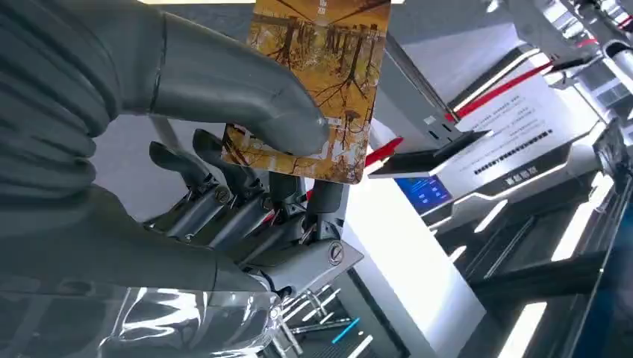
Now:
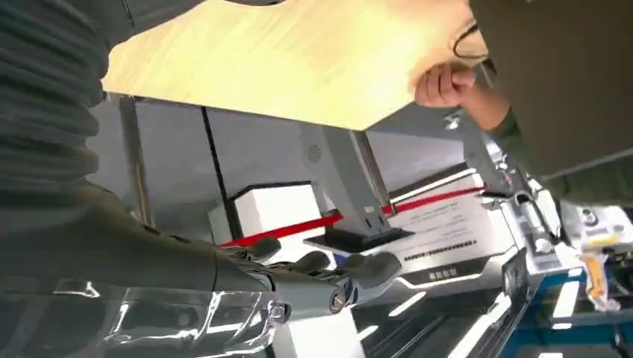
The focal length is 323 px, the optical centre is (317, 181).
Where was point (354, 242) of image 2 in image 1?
[424, 160]
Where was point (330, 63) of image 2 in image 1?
out of view
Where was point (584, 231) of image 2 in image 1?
out of view
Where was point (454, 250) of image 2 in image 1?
[528, 147]
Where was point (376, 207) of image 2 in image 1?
[437, 116]
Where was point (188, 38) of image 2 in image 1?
out of view
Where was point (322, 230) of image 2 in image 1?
[381, 162]
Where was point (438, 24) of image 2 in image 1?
out of view
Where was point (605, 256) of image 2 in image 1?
out of view
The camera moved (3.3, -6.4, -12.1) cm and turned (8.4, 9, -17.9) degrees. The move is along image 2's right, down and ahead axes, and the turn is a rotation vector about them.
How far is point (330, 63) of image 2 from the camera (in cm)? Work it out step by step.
Match in image 1: out of view, so can't triangulate
Depth by eye ≈ 45.6 cm
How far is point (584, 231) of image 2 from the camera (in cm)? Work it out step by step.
Match in image 1: out of view, so can't triangulate
Depth by eye ≈ 163.6 cm
